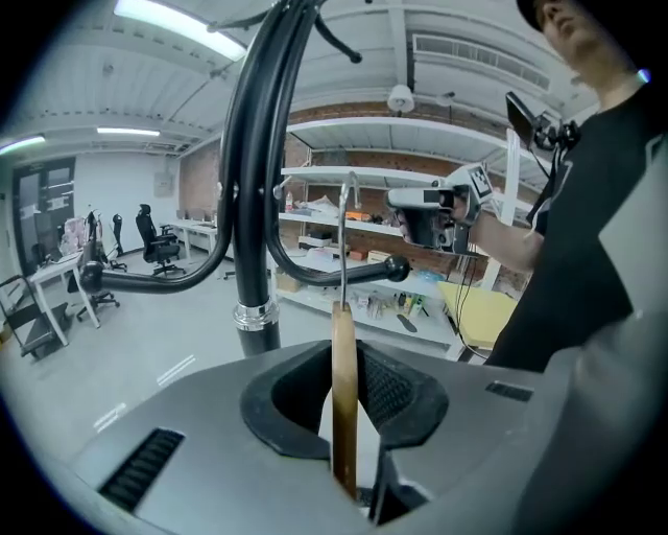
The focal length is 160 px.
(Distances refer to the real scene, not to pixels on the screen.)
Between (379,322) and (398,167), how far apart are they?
1.647 meters

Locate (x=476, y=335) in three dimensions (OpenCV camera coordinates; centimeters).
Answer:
(59.9, 30.6, 50.4)

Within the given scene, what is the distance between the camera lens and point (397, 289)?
6.293ft

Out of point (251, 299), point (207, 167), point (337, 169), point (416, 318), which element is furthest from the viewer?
point (207, 167)

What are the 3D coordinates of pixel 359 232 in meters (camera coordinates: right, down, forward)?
(0.284, -0.387, 1.870)

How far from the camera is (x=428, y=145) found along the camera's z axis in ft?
3.789

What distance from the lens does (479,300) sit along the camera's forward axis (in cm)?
78.9

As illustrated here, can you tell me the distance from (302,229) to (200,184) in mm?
2934

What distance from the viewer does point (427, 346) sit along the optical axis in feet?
4.372

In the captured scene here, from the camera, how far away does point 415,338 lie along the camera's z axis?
4.711 ft

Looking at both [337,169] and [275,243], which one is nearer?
[275,243]

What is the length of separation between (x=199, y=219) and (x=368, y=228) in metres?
3.843

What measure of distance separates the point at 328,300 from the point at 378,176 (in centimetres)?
129.0

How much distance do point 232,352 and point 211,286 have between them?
4.244 ft

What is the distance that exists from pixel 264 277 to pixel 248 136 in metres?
0.125

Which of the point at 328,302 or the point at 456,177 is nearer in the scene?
the point at 456,177

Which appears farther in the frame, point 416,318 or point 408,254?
point 408,254

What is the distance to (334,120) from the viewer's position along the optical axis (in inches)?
41.55

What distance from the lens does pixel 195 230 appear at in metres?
2.013

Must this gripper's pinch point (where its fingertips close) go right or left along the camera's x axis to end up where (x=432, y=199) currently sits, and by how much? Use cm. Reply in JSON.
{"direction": "right", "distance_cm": 14.2}

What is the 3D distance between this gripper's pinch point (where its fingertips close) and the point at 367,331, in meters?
1.551

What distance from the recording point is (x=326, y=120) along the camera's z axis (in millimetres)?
1075

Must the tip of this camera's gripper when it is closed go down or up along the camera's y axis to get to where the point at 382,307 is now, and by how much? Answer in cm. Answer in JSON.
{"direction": "down", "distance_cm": 41.5}

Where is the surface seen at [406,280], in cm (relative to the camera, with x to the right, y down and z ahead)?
(61.6, 14.2, 130.6)

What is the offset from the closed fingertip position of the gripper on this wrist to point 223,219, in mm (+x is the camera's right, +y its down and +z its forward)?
(-102, -91, 3)

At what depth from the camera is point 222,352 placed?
1.030m

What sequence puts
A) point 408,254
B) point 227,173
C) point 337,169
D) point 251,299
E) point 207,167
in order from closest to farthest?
point 227,173 → point 251,299 → point 337,169 → point 408,254 → point 207,167
